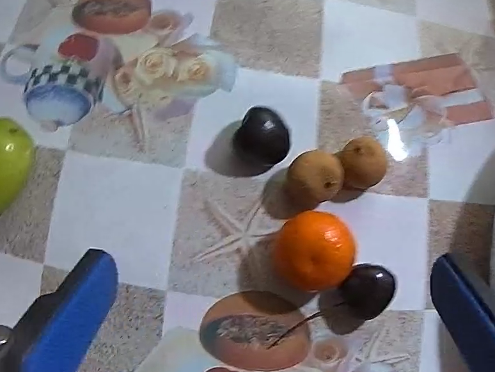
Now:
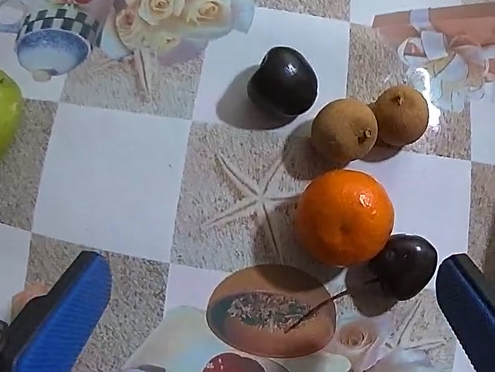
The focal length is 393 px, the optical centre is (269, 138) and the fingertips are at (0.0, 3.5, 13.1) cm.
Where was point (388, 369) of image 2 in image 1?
out of view
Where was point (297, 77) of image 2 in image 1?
[274, 132]
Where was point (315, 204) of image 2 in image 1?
[289, 239]
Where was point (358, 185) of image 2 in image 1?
[325, 223]
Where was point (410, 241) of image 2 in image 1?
[372, 269]
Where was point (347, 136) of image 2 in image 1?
[316, 182]
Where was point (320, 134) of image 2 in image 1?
[294, 180]
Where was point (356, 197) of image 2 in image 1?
[324, 233]
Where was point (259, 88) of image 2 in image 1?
[241, 142]
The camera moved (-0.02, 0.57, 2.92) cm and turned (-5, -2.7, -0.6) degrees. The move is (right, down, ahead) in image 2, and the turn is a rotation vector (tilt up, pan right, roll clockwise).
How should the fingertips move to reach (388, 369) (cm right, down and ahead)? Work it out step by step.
Same point in image 1: out of view, so can't triangulate
Depth by eye ≈ 14.6 cm
Right of the camera ≈ 5.2 cm
Down from the camera ≈ 10.2 cm
From the fingertips = (right, down, depth) − fingertips = (5.2, 10.2, 14.6) − (0.0, 3.5, 13.1) = (5.2, 6.7, 1.5) cm
Would the fingertips close on that exact spot? no
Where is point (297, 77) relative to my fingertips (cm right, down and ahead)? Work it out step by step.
Same point in image 1: (274, 132)
Lens distortion: small
Corrected for the turn = (274, 132) rotated by (5, 2.7, 0.6) degrees = (293, 98)
Parallax in y = 98 − 77 = 21 px
Pixels from centre = 98 − 138 = -40 px
Depth = (focal length × move down − pixels from centre × move ahead) / parallax = (393 × 0.57 − (-40) × 2.92) / 21 = (224.01 − (-116.8)) / 21 = 340.81 / 21 = 16.2 cm
Right of the camera = (x − centre x) × depth / focal length = (297 − 269) × 16.2 / 393 = 1.2 cm
Down from the camera = (y − centre y) × depth / focal length = (77 − 138) × 16.2 / 393 = -2.5 cm
From the fingertips = (right, down, depth) − fingertips = (1.2, -2.5, 16.2) − (0.0, 3.5, 13.1) = (1.2, -6.0, 3.1) cm
Would the fingertips close on that exact spot? no
